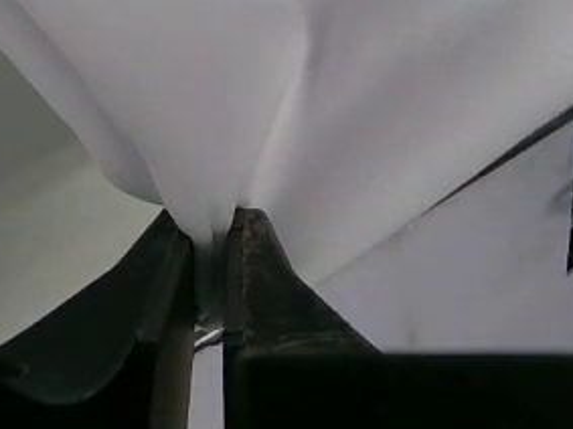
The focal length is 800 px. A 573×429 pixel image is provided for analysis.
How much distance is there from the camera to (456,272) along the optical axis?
1.439 feet

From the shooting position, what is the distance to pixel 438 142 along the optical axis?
0.532ft

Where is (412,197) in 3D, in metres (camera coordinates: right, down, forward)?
(0.025, -0.004, 0.164)

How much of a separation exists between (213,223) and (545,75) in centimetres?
7.6

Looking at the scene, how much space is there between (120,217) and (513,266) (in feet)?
0.83

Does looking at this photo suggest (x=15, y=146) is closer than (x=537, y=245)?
Yes

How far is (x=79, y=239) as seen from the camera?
0.30 m

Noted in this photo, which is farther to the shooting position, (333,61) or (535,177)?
(535,177)

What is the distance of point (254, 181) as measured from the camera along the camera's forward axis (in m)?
0.15

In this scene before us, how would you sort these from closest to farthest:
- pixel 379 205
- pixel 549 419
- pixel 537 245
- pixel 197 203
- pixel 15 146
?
pixel 549 419
pixel 197 203
pixel 379 205
pixel 15 146
pixel 537 245

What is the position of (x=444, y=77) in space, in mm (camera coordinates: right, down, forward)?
(31, -27, 159)

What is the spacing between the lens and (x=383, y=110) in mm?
157

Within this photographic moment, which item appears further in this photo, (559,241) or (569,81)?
(559,241)

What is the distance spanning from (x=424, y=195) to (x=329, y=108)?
29mm

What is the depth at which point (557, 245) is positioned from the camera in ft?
1.59

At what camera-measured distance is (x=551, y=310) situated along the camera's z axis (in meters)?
0.52

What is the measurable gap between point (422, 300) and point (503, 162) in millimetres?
84

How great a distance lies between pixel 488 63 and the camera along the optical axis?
16.0 centimetres

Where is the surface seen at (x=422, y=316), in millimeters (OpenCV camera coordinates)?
(73, 54, 439)

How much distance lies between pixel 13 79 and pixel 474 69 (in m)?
0.16

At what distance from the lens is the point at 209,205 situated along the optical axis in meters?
0.14

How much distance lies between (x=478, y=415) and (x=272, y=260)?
7.9 cm

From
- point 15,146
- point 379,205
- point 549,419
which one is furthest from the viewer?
point 15,146
